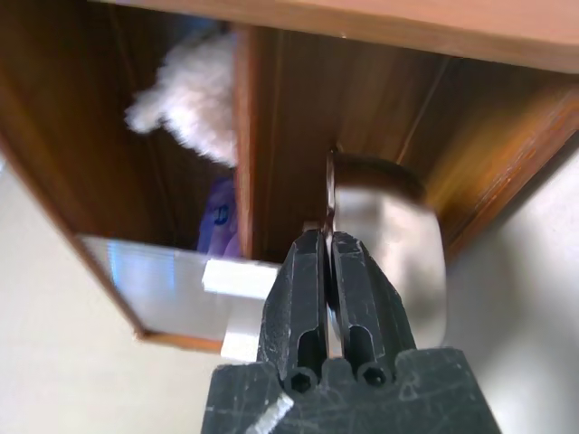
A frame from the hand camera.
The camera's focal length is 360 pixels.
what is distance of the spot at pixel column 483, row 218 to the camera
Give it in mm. 231
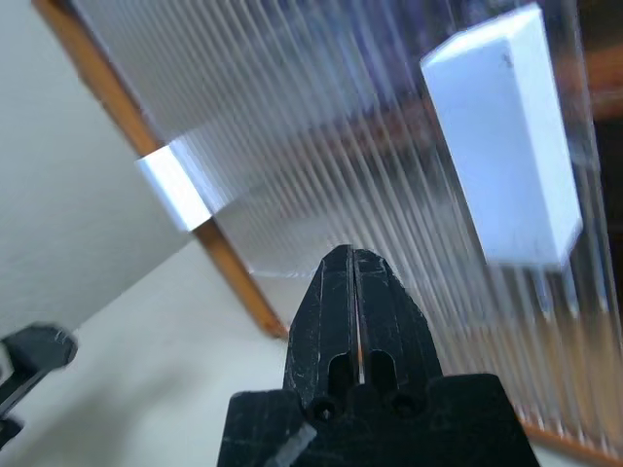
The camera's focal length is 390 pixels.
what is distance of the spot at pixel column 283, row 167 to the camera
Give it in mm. 184
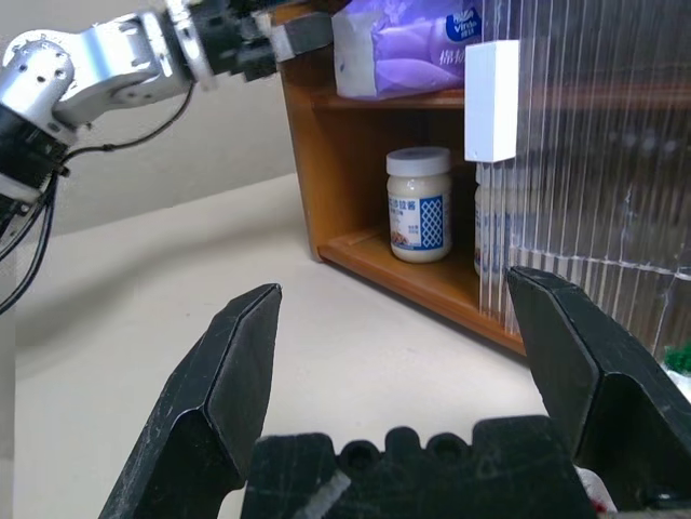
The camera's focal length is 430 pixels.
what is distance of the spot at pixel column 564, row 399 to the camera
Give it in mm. 76
